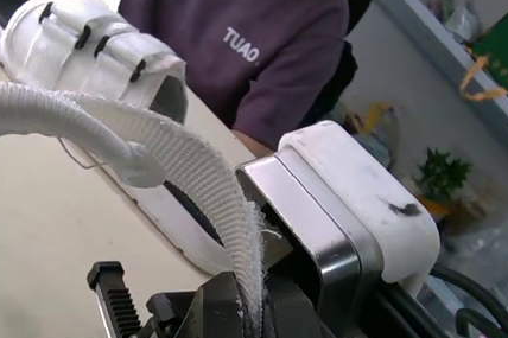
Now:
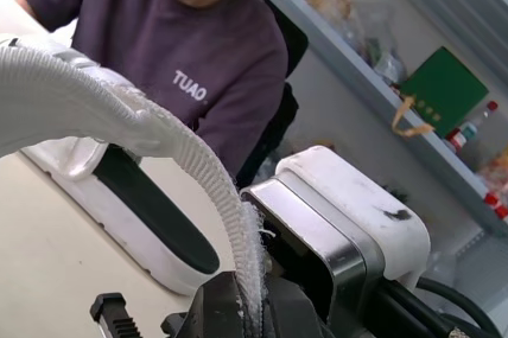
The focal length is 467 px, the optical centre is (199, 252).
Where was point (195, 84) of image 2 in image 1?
[247, 44]
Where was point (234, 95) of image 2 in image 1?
[288, 56]
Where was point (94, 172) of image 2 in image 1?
hidden
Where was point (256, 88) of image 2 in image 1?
[313, 48]
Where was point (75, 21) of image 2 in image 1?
out of view
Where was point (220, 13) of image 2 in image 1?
out of view
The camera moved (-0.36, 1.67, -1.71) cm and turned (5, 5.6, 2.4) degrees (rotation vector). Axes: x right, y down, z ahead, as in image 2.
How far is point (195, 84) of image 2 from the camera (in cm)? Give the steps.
In image 1: (247, 44)
Lens distortion: small
Without the rotation = (247, 44) rotated by (-5, -5.6, -2.4) degrees = (193, 91)
Disparity in y = 91 - 84 = 7 px, too small to triangulate
Estimated depth: about 83.3 cm
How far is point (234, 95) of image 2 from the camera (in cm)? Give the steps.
In image 1: (288, 56)
Lens distortion: small
Without the rotation = (288, 56) rotated by (-5, -5.6, -2.4) degrees = (232, 102)
Disparity in y = 102 - 95 = 7 px, too small to triangulate
Estimated depth: about 84.4 cm
